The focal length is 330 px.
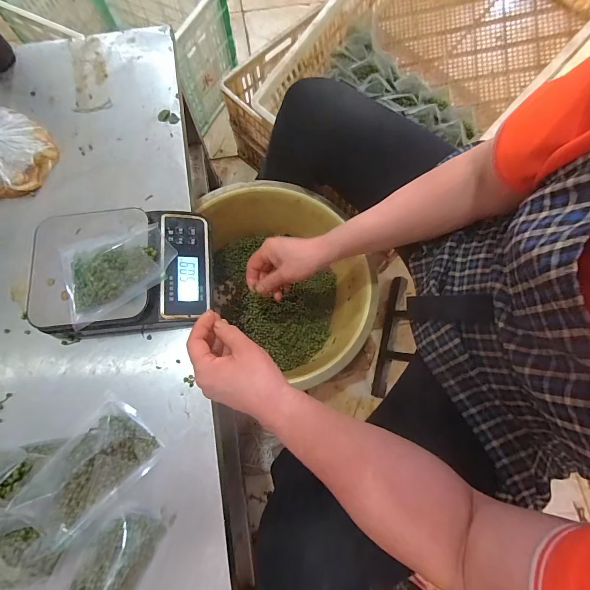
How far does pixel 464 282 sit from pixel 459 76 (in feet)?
2.235

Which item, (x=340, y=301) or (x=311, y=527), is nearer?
(x=340, y=301)

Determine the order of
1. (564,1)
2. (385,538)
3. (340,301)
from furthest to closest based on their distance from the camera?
(564,1) > (340,301) > (385,538)

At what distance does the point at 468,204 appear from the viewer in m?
0.383

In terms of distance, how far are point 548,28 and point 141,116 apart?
0.915 metres

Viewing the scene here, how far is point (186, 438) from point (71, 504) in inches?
4.99

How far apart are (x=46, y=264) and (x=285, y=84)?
0.633 metres

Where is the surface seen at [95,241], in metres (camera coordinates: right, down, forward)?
(-0.245, -0.065, 0.403)

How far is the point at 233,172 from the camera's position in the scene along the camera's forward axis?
1025mm

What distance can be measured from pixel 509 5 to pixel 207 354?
3.442ft

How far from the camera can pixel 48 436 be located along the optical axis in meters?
0.400

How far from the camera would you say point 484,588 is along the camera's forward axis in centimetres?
25.2

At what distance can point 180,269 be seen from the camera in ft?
1.400

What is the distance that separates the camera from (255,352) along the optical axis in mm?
329

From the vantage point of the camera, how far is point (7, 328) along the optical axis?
44.2 cm

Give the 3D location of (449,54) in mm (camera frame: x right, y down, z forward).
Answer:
(379, -587, 802)

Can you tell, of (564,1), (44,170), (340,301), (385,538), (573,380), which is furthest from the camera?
(564,1)

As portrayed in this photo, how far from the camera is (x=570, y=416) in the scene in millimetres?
236

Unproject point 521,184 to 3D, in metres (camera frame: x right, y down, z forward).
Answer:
(0.207, -0.101, 0.299)

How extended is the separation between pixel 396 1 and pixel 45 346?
108.1 centimetres

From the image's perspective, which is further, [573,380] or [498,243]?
[498,243]

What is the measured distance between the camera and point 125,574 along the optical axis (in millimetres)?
340

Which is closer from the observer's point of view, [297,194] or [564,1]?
[297,194]
